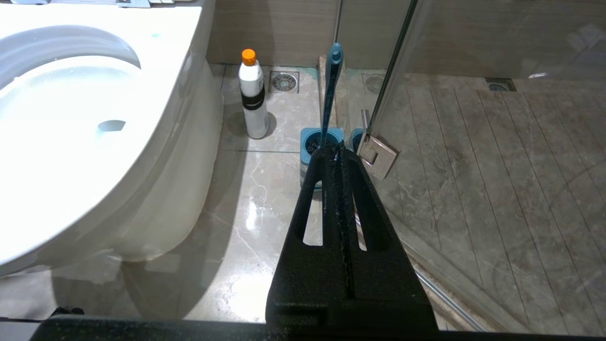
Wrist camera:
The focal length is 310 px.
Operator: Please tell me the depth of the point at 41,170 as seen from the camera. Use cm. Tell me briefly.
Robot: The distance from the camera to the point at 41,170 is 54.1 cm.
Operator: does the camera sit more than 50 cm from the point at 159,250
Reply YES or NO.
Robot: YES.
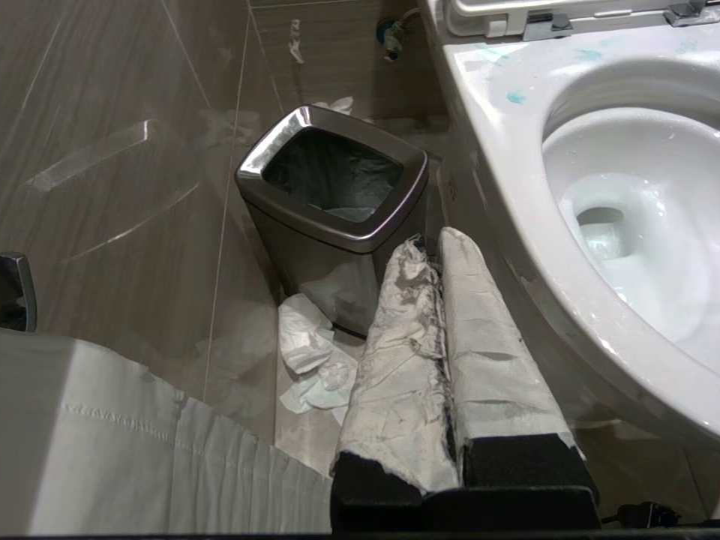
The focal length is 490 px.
Operator: Please tell me the depth of the chrome-rimmed waste bin at 347,235 as seen from the camera. Use cm. Tell me briefly.
Robot: The distance from the camera to the chrome-rimmed waste bin at 347,235 is 61.1 cm.
Operator: does the camera sit more than 20 cm from the point at 56,91
Reply YES or NO.
Robot: YES.
